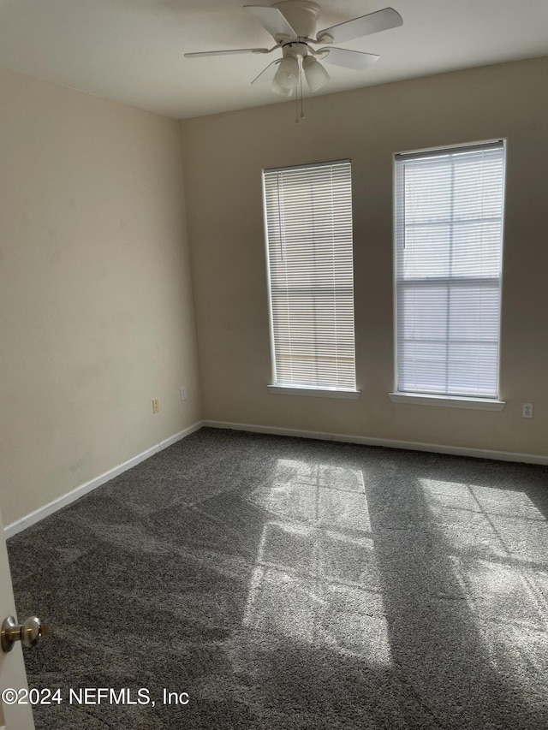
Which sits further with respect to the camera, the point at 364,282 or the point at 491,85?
the point at 364,282

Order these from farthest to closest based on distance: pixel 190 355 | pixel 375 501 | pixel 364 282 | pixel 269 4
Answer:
1. pixel 190 355
2. pixel 364 282
3. pixel 375 501
4. pixel 269 4

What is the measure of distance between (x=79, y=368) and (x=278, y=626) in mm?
2096

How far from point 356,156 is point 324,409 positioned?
191 centimetres

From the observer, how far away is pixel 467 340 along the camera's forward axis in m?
3.65

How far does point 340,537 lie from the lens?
9.16 ft

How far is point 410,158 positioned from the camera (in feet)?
11.8

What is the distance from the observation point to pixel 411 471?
356 centimetres

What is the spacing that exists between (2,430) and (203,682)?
5.92 feet

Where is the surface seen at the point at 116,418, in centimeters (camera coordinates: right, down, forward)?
(-113, 38, 375)

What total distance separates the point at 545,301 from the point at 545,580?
1778mm

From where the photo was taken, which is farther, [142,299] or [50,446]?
[142,299]

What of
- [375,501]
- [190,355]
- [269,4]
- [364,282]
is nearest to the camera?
[269,4]

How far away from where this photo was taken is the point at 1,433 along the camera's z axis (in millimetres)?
2910

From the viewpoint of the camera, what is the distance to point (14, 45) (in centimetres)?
257

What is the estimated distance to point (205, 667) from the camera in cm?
194

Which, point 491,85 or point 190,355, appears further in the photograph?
point 190,355

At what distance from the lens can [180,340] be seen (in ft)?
14.4

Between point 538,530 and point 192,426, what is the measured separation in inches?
111

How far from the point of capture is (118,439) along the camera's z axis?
3785 millimetres

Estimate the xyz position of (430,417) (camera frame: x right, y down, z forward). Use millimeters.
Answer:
(1143, 382, 3836)

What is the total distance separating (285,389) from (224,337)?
70 cm

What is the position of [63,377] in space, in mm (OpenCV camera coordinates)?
(-1326, 81, 3307)
